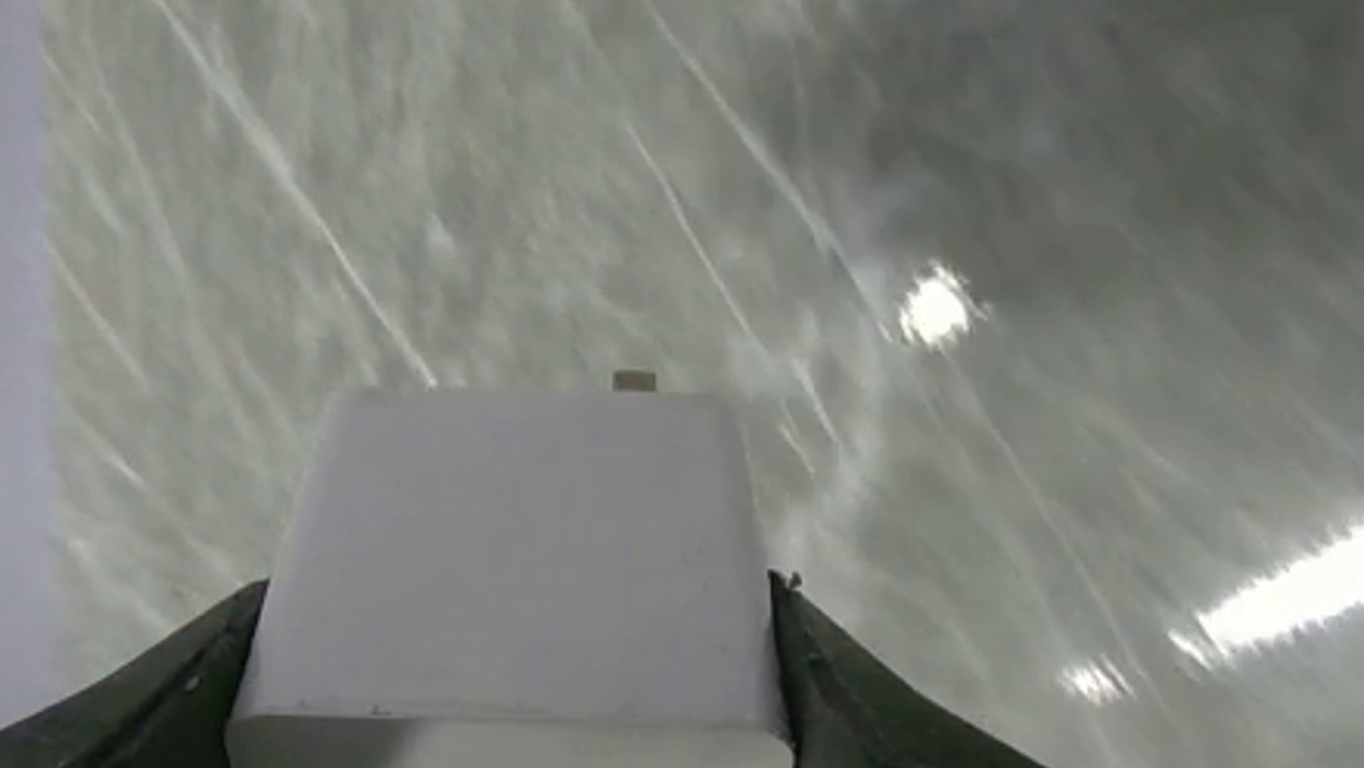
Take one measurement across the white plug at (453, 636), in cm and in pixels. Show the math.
Physical size ≈ 5.3 cm
Edges: (259, 630), (775, 648)
Apparent size = √((775 - 259)² + (648 - 630)²) = 516 px
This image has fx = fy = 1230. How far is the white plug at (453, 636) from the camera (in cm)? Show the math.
Distance = focal length × physical size / apparent size = 1230 × 5.3 / 516 = 12.6 cm
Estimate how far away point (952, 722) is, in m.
0.099
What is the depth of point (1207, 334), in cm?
15.0
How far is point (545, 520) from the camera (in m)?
0.141
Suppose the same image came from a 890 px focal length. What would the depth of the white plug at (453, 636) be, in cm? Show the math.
Distance = focal length × physical size / apparent size = 890 × 5.3 / 516 = 9.1 cm
